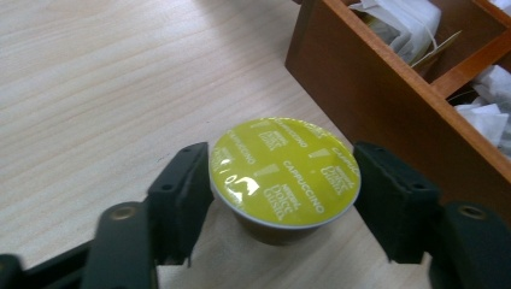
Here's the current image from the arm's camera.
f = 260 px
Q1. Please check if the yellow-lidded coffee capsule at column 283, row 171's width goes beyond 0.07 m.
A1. No

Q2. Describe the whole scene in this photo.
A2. A black gripper has its two fingers on either side of a coffee capsule with a shiny yellow-green lid. Below is a pale wood-grain surface, and a brown wooden box with white packets in its compartments is at the upper right.

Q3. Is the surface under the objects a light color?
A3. Yes, the surface is a light color with a wood-grain look.

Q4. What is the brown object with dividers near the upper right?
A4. It is a wooden box with compartments holding white packets.

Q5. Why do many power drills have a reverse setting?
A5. A reverse setting lets the drill remove screws or back a stuck bit out of a hole.

